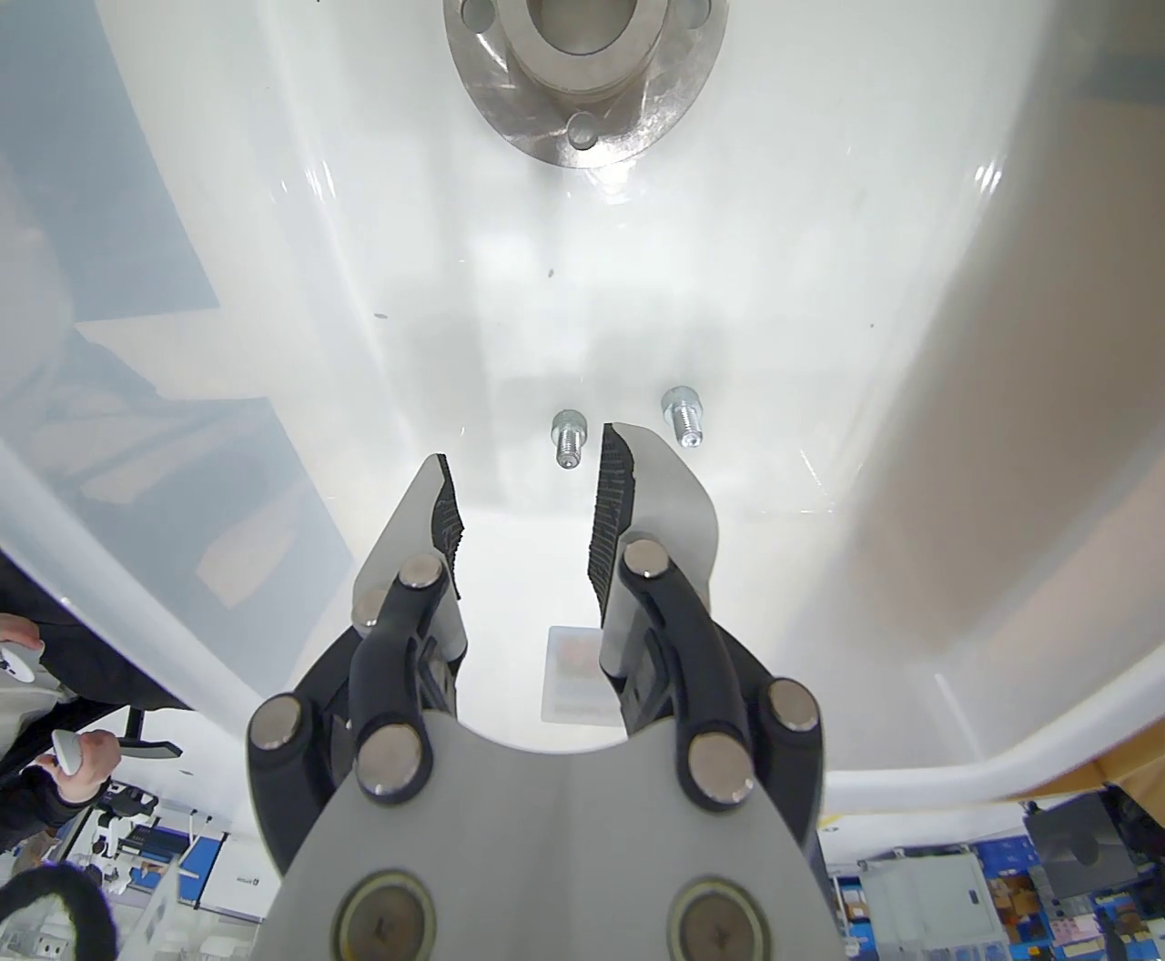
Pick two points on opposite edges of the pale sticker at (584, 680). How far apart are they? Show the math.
Physical size ≈ 2.8 cm
Opposite edges: (581, 723), (588, 628)
Size in the image = √((588 − 581)² + (723 − 628)²) = 95 px
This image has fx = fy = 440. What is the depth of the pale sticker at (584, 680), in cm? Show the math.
Distance = focal length × physical size ÷ size in the image = 440 × 2.8 ÷ 95 = 13.0 cm
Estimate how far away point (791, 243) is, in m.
0.112
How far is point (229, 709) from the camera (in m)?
0.091
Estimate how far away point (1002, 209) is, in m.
0.096
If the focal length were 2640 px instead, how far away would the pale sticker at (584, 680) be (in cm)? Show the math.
Distance = focal length × physical size ÷ size in the image = 2640 × 2.8 ÷ 95 = 77.8 cm
